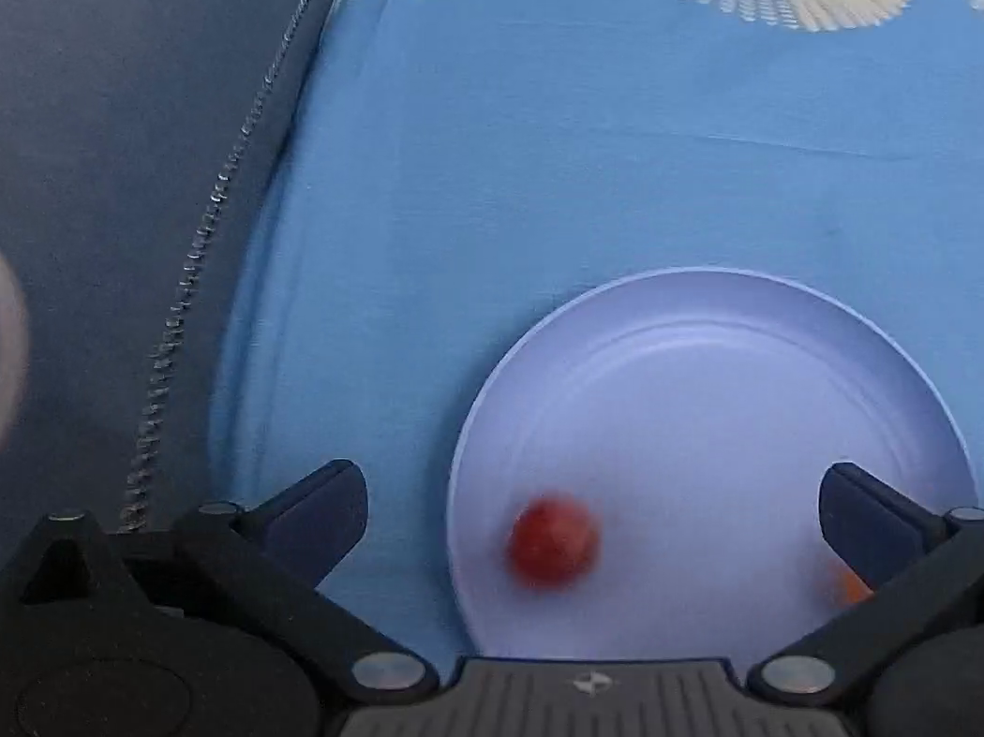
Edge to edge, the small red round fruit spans 3.1 cm.
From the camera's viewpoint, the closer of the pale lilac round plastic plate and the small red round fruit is the small red round fruit.
